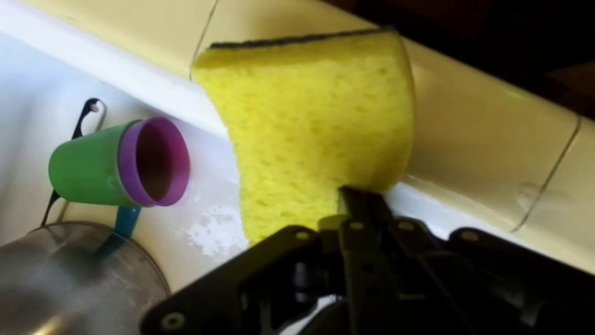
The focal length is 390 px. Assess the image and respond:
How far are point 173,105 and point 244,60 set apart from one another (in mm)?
73

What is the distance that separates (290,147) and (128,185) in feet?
0.643

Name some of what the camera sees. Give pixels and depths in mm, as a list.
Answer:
- steel kettle (59, 296): 299 mm
- green cup (88, 164): 306 mm
- yellow sponge (305, 127): 144 mm

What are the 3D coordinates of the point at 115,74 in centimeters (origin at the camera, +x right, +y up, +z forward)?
(-9.3, 4.7, 19.5)

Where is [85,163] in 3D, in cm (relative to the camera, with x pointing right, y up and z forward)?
(-17.1, 0.3, 30.8)

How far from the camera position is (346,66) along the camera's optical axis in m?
0.129

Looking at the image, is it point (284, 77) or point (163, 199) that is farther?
point (163, 199)

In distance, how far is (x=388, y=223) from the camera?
13.2cm

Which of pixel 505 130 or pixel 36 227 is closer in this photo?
pixel 505 130

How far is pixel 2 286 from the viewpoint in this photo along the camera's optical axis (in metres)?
0.291

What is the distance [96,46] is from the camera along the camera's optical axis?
0.613ft

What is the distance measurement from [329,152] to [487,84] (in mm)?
68

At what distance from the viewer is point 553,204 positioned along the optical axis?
155 millimetres

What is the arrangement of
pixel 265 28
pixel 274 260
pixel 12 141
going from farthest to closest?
pixel 12 141, pixel 265 28, pixel 274 260

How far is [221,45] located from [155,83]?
6.3 centimetres

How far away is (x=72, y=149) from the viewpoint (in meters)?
0.320

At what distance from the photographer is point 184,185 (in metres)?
0.365

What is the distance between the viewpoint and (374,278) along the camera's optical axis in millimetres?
94
